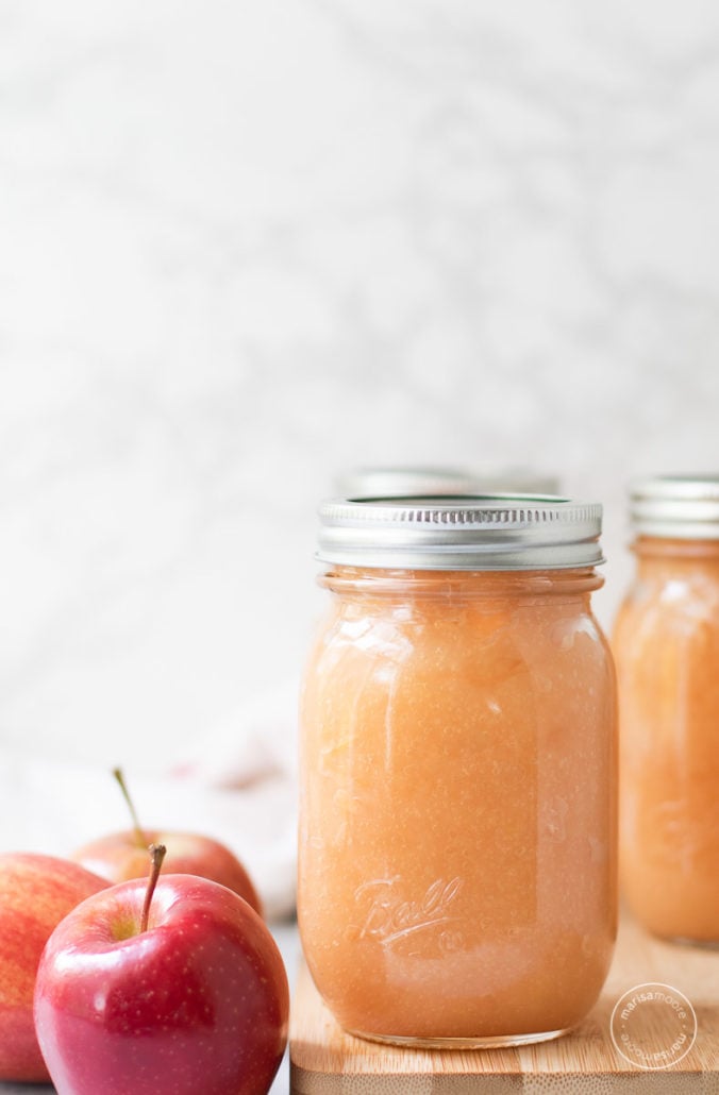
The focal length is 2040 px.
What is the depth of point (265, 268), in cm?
78.3
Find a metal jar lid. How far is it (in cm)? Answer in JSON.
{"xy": [462, 534], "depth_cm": 52.1}
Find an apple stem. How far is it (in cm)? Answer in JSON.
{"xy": [151, 881], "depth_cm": 51.9}
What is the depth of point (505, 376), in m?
0.782
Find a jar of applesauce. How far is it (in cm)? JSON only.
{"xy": [461, 772], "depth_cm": 52.5}
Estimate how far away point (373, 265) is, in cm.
78.0
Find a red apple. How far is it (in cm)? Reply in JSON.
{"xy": [179, 856], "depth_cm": 60.5}
